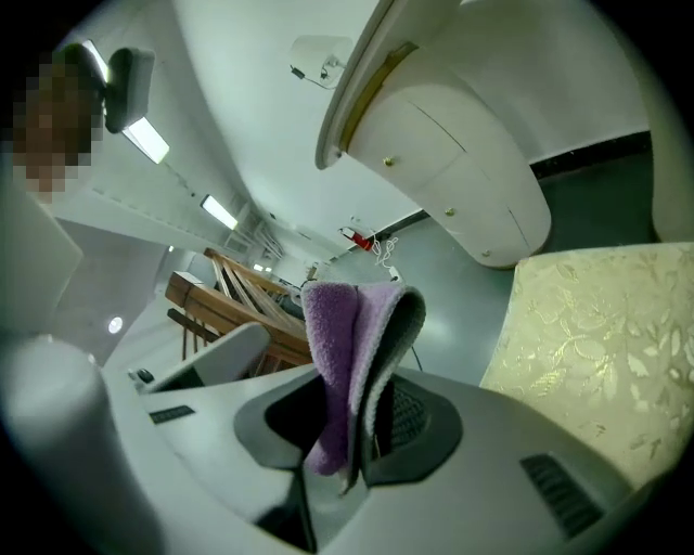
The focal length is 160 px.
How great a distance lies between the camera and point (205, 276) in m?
3.615

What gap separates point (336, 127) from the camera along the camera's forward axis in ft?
0.882

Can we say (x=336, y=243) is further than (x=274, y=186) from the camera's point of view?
Yes

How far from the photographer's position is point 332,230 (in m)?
2.450

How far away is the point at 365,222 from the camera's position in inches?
69.60

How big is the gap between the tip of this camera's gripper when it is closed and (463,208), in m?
0.485

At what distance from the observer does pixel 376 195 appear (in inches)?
48.85

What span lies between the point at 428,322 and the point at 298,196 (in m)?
1.946

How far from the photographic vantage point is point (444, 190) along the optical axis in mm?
353

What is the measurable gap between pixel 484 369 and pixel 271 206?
324.6 centimetres

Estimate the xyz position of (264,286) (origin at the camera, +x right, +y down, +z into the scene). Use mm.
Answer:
(-1388, 114, 2547)

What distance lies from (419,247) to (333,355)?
117.1 cm

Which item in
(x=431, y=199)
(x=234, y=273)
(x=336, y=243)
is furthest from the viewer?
(x=336, y=243)

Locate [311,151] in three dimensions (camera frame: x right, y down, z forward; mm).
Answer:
(-273, -976, 1042)

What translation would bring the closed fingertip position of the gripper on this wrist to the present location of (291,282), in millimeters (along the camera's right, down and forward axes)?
(-2034, 38, 5625)

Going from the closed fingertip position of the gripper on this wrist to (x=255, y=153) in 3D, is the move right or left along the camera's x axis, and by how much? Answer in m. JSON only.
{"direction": "left", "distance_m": 0.928}

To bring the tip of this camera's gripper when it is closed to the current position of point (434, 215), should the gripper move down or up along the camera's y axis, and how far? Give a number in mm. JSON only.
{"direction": "up", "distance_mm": 269}

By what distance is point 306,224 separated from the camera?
276.0 cm

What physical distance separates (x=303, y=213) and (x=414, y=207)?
170.5cm

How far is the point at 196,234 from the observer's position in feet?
7.018

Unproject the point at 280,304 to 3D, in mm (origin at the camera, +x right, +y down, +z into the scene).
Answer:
(-889, 319, 2059)

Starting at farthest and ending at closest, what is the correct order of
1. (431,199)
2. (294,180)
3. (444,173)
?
(294,180), (431,199), (444,173)

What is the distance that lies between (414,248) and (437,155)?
0.908 m

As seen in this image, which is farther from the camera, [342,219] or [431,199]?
[342,219]

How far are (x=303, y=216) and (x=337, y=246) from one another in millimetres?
939

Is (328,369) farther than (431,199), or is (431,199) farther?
(431,199)

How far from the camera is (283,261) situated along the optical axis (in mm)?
5676
